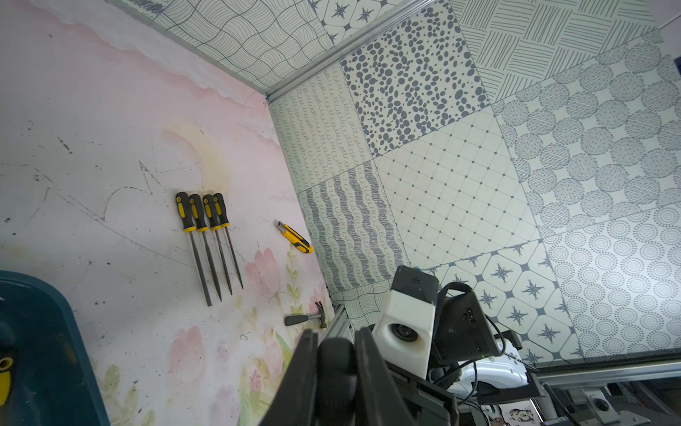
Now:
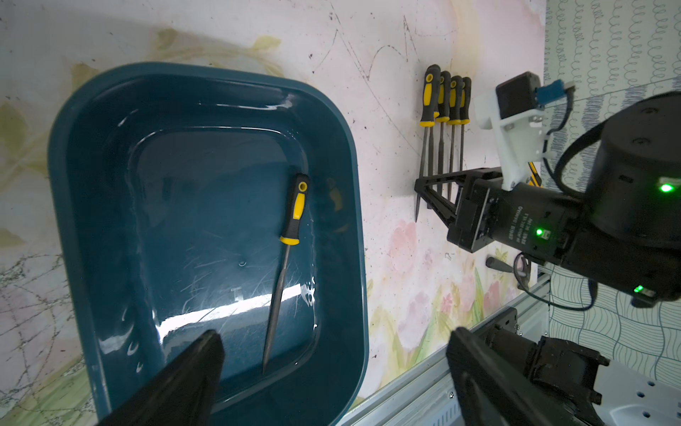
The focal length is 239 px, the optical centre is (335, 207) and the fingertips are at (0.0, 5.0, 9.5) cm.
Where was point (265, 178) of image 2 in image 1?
out of view
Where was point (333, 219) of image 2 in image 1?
[65, 378]
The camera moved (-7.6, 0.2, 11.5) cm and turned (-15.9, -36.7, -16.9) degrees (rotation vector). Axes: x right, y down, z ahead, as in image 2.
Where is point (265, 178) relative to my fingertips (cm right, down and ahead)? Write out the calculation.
Match in image 1: out of view, so can't triangulate
Estimated depth ~ 21.3 cm
Right of the camera = (x - centre x) * depth / focal length = (265 - 335) * 21.3 / 239 = -6.2 cm
Down from the camera = (y - centre y) * depth / focal length = (178 - 207) * 21.3 / 239 = -2.6 cm
Offset = (right, down, depth) - fingertips = (-6.2, -2.6, 21.3) - (0.0, 5.0, 9.5) = (-6.2, -7.6, 11.8) cm
Is that point where the fingertips would close? no
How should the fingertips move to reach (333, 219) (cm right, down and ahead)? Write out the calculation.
Match in image 1: (65, 378)
Lens distortion: small
Corrected for the turn = (65, 378) rotated by (15.9, 36.7, 16.9) degrees = (280, 222)
Disparity in x = 280 - 333 = -53 px
Pixels from centre = 280 - 335 = -55 px
Depth = (focal length * move right - pixels from centre * move ahead) / disparity = (239 * (-7.6) - (-55) * 11.5) / (-53) = (-1816.4 - (-632.5)) / (-53) = -1183.9 / (-53) = 22.3 cm
Right of the camera = (x - centre x) * depth / focal length = (333 - 335) * 22.3 / 239 = -0.2 cm
Down from the camera = (y - centre y) * depth / focal length = (219 - 207) * 22.3 / 239 = 1.1 cm
Offset = (right, down, depth) - fingertips = (-0.2, 1.1, 22.3) - (0.0, 5.0, 9.5) = (-0.2, -3.9, 12.8) cm
Is that point where the fingertips would close? no
